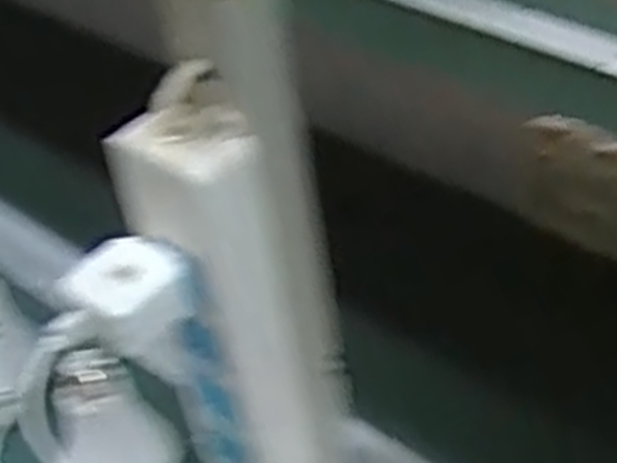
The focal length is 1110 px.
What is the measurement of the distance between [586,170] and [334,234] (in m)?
0.207

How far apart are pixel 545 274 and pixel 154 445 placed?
33.2 cm

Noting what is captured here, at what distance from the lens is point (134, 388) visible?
621 mm

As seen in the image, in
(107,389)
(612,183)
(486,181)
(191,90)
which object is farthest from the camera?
(486,181)

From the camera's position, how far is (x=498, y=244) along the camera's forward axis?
0.829 metres

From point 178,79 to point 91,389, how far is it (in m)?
0.218

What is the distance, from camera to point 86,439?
24.88 inches

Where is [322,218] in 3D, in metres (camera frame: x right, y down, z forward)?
(0.011, -0.010, 0.837)

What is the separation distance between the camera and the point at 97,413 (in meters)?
0.624

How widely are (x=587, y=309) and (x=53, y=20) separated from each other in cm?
62.9

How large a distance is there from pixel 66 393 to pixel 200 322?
0.460ft

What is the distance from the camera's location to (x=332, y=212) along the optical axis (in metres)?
0.834

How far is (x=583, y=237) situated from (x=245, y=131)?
13.85 inches

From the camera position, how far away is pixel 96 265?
49.9 centimetres

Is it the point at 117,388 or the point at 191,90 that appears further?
the point at 117,388

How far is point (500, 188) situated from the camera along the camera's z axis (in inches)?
30.78

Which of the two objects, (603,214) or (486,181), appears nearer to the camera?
(603,214)

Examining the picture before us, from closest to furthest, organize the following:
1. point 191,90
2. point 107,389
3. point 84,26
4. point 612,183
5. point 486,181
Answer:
point 191,90 < point 107,389 < point 612,183 < point 486,181 < point 84,26

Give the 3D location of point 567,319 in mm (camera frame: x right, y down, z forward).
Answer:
(195, 66, 826)

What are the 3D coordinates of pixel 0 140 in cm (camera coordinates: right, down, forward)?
(-27.6, -8.2, 101.4)

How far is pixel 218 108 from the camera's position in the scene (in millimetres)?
464

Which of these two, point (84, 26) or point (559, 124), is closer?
point (559, 124)

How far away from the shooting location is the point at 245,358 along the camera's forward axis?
65.0cm
